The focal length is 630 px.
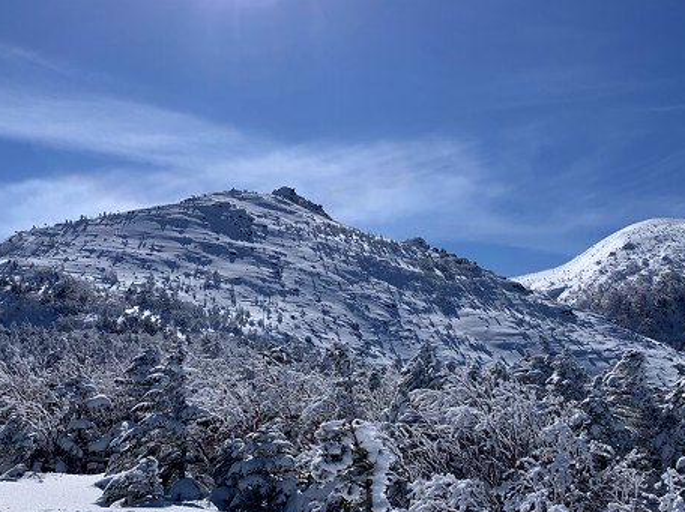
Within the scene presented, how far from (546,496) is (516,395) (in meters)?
4.37

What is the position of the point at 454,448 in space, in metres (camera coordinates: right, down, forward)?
(3.20, 5.53, 17.67)

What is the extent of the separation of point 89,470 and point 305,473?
643 inches

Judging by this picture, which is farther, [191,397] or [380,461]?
[191,397]

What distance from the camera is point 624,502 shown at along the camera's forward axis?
15120mm

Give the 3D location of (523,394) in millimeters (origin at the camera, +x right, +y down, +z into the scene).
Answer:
(5808, 4463, 19884)

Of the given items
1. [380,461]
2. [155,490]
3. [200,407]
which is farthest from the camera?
[200,407]

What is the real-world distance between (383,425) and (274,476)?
13.2 feet

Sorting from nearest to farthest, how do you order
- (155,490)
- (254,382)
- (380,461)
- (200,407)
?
(380,461) → (155,490) → (200,407) → (254,382)

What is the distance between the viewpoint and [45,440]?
2939cm

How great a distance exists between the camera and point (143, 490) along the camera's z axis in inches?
582

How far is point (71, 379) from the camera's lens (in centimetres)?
3030

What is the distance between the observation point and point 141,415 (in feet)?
69.5

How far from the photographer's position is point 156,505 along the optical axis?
574 inches

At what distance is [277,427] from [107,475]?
20.2ft

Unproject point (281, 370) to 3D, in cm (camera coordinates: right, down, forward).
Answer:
(-284, 538, 2906)

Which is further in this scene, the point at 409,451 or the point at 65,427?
the point at 65,427

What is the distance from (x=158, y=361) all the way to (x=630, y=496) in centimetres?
2147

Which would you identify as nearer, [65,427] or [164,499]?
[164,499]

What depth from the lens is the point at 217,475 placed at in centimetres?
1774

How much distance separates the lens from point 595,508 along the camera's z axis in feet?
52.2

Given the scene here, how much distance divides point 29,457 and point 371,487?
88.4 feet

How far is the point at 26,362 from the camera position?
5166 cm
